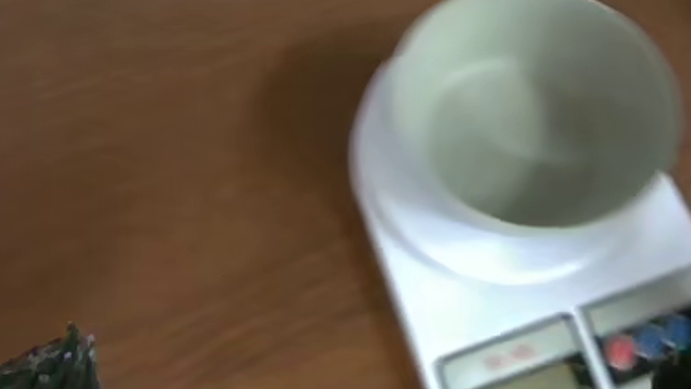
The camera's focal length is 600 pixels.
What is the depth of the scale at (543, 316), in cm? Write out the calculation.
Real size ≈ 15.5 cm
Edges: (392, 300), (679, 193)
Size in the image = √((679 − 392)² + (300 − 193)²) = 306 px
Depth = focal length × real size ÷ size in the image = 600 × 15.5 ÷ 306 = 30.4 cm
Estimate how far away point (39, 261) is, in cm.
30.9
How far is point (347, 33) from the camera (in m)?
0.369
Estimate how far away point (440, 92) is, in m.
0.298
